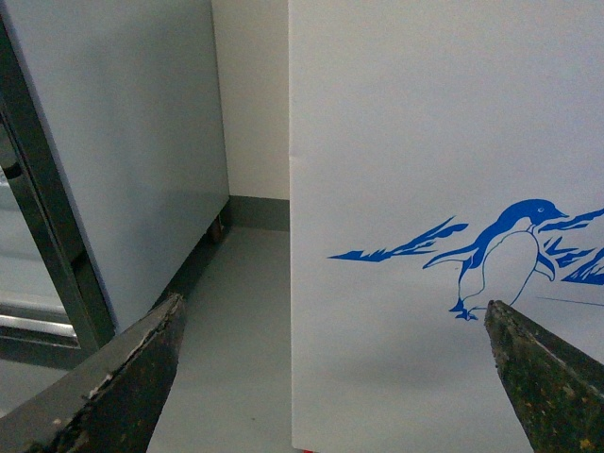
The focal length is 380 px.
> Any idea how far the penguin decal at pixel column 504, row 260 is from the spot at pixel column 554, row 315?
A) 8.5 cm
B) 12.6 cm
A) 8.5 cm
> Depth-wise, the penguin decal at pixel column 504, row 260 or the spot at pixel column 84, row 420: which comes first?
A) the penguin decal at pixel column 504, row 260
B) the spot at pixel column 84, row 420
B) the spot at pixel column 84, row 420
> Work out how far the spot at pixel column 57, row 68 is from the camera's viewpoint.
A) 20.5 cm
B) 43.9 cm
B) 43.9 cm
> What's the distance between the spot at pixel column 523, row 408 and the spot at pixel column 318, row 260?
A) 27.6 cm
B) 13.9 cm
A) 27.6 cm
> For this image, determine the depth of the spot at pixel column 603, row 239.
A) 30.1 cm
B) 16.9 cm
A) 30.1 cm
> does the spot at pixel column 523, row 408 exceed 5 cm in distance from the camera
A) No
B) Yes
B) Yes
